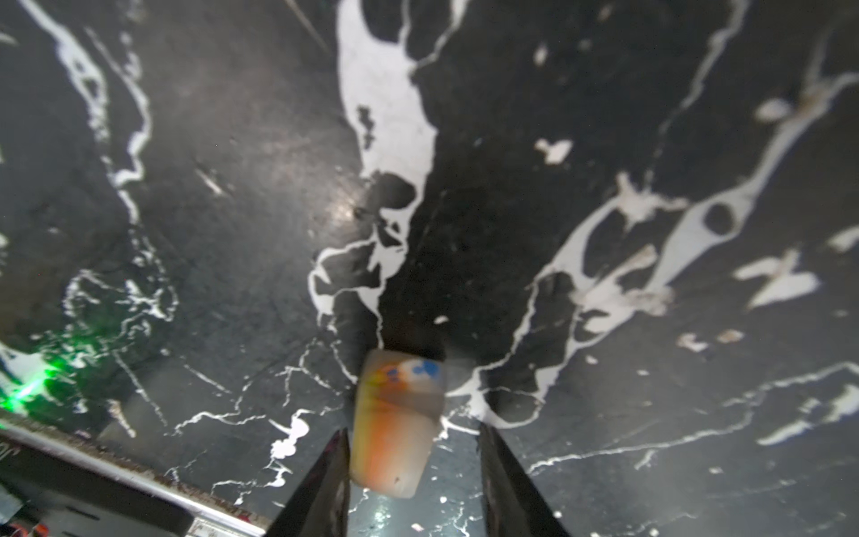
jaw tip to the small translucent whitish eraser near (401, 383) distance (cm): 3
